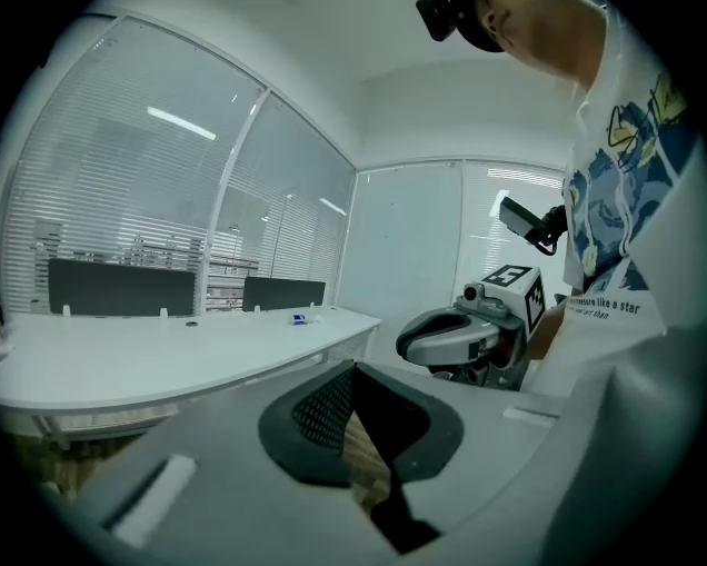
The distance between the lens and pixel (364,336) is 1.485m.
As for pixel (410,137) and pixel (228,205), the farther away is pixel (410,137).
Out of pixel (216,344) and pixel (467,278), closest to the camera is pixel (216,344).
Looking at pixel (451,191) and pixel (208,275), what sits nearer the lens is pixel (208,275).
